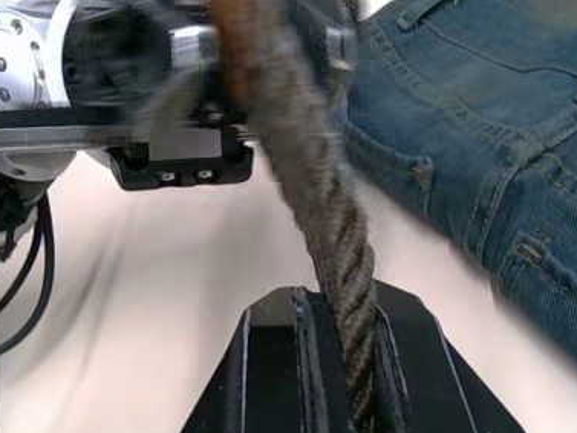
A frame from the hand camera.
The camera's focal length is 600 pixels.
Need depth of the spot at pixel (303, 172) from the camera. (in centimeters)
7.7 cm
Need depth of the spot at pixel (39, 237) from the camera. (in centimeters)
36.2 cm
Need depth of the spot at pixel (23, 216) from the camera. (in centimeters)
30.4 cm
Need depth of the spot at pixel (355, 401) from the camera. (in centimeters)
6.5 cm
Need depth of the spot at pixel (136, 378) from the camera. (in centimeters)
31.7 cm
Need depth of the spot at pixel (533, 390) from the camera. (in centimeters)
22.2 cm
